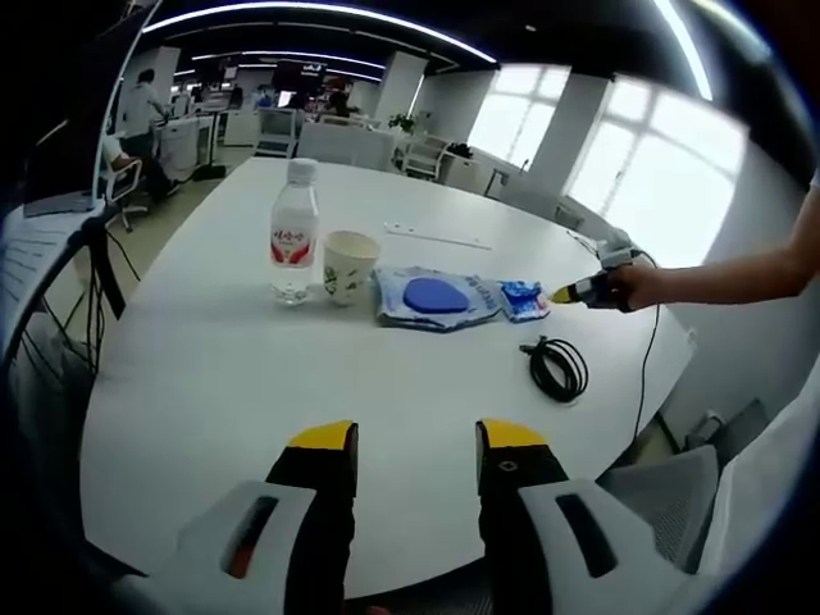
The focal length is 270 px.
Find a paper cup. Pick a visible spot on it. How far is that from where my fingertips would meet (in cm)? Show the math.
Where the fingertips would meet: pixel (412, 409), depth ≈ 12.4 cm
Paper cup: pixel (349, 265), depth ≈ 30.7 cm
Ahead = object depth − fingertip depth = 30.7 − 12.4 = 18.3 cm
Right of the fingertips ≈ -7.8 cm
Down from the fingertips ≈ -9.6 cm
Total distance = √(ahead² + right² + down²) = √(18.3² + (-7.8)² + (-9.6)²) = 22.1 cm
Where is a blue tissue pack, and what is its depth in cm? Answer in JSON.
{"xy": [524, 299], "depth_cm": 49.0}
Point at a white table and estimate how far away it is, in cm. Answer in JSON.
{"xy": [231, 385], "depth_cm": 20.9}
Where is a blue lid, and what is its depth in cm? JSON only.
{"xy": [433, 297], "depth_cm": 40.6}
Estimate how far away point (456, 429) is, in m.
0.258
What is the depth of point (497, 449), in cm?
8.7
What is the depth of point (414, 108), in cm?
506.7
